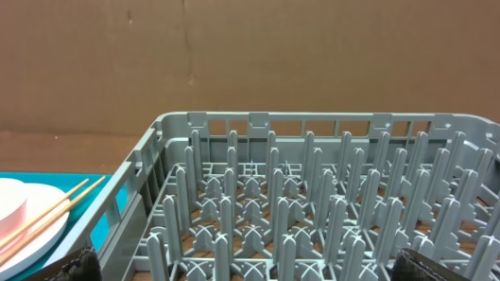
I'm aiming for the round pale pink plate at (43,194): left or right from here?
Left.
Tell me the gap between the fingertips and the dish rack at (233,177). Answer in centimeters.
28.9 centimeters.
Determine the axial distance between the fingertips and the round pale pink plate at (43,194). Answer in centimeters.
26.4 centimeters.
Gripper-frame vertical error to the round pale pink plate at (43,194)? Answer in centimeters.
14.4 centimeters down.
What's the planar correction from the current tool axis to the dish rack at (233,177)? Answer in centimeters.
1.5 centimeters left, 11.7 centimeters down.
